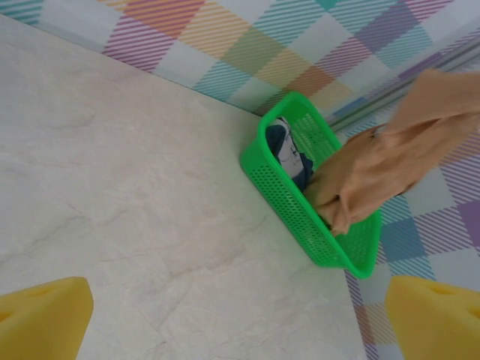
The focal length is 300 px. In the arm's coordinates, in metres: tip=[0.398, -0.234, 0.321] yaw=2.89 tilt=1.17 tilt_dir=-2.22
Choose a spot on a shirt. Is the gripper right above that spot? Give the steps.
Shirt: at (382, 165)
Going straight down, the gripper lands at: (28, 340)
Error right in the image ≈ 0.365 m
Error up in the image ≈ 0.246 m
Image right, in the arm's axes = (cos(yaw), sin(yaw)) = (cos(2.89), sin(2.89)) = (-0.969, 0.249)
Image up, in the arm's axes = (-sin(yaw), cos(yaw)) = (-0.249, -0.969)
Move = error right × image right + error up × image up = 0.365 × (-0.969, 0.249) + 0.246 × (-0.249, -0.969) = (-0.415, -0.147) m
Target = tip + move = (0.398, -0.234) + (-0.415, -0.147) = (-0.017, -0.381) m
Length of the move = √((-0.415)² + (-0.147)²) = 0.440 m
Lined up (within 0.02 m)? 0.440 ≥ 0.02, so no
